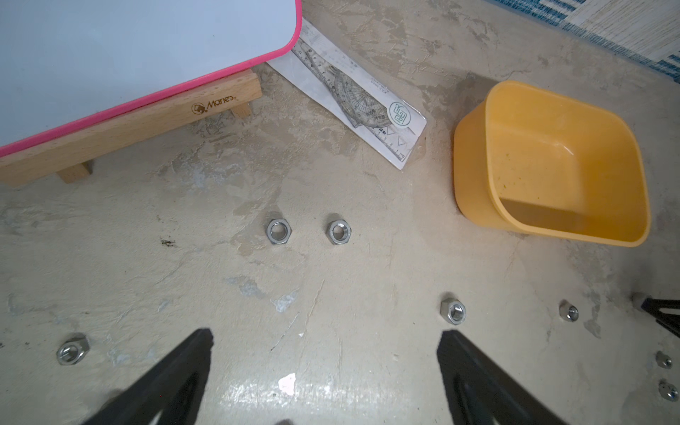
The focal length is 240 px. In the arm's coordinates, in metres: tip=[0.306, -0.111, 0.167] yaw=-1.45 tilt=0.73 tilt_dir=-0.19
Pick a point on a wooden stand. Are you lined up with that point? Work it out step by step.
Wooden stand: at (62, 155)
Spot straight below the gripper: (290, 294)
Error right in the picture ≈ -0.166 m
Error up in the picture ≈ 0.097 m
Picture right, in the arm's axes = (cos(yaw), sin(yaw)) = (cos(-1.45), sin(-1.45)) = (0.121, -0.993)
Picture up, in the arm's axes = (-sin(yaw), cos(yaw)) = (0.993, 0.121)
Move = error right · picture right + error up · picture up = -0.166 · (0.121, -0.993) + 0.097 · (0.993, 0.121) = (0.076, 0.177) m
Target = tip + move = (0.306, -0.111) + (0.076, 0.177) = (0.382, 0.066) m
Distance to move = √(0.076² + 0.177²) = 0.193 m
Lined up (within 0.02 m)? 0.193 ≥ 0.02, so no
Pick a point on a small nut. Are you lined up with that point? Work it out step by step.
Small nut: at (341, 225)
Spot straight below the gripper: (290, 294)
Error right in the picture ≈ 0.050 m
Error up in the picture ≈ 0.065 m
Picture right, in the arm's axes = (cos(yaw), sin(yaw)) = (cos(-1.45), sin(-1.45)) = (0.121, -0.993)
Picture up, in the arm's axes = (-sin(yaw), cos(yaw)) = (0.993, 0.121)
Move = error right · picture right + error up · picture up = 0.050 · (0.121, -0.993) + 0.065 · (0.993, 0.121) = (0.071, -0.042) m
Target = tip + move = (0.306, -0.111) + (0.071, -0.042) = (0.377, -0.153) m
Distance to move = √(0.071² + (-0.042)²) = 0.082 m
Lined up (within 0.02 m)? 0.082 ≥ 0.02, so no
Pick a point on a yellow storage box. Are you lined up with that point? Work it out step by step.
Yellow storage box: at (549, 173)
Spot straight below the gripper: (290, 294)
Error right in the picture ≈ 0.367 m
Error up in the picture ≈ 0.146 m
Picture right, in the arm's axes = (cos(yaw), sin(yaw)) = (cos(-1.45), sin(-1.45)) = (0.121, -0.993)
Picture up, in the arm's axes = (-sin(yaw), cos(yaw)) = (0.993, 0.121)
Move = error right · picture right + error up · picture up = 0.367 · (0.121, -0.993) + 0.146 · (0.993, 0.121) = (0.189, -0.347) m
Target = tip + move = (0.306, -0.111) + (0.189, -0.347) = (0.495, -0.458) m
Distance to move = √(0.189² + (-0.347)²) = 0.395 m
Lined up (within 0.02 m)? 0.395 ≥ 0.02, so no
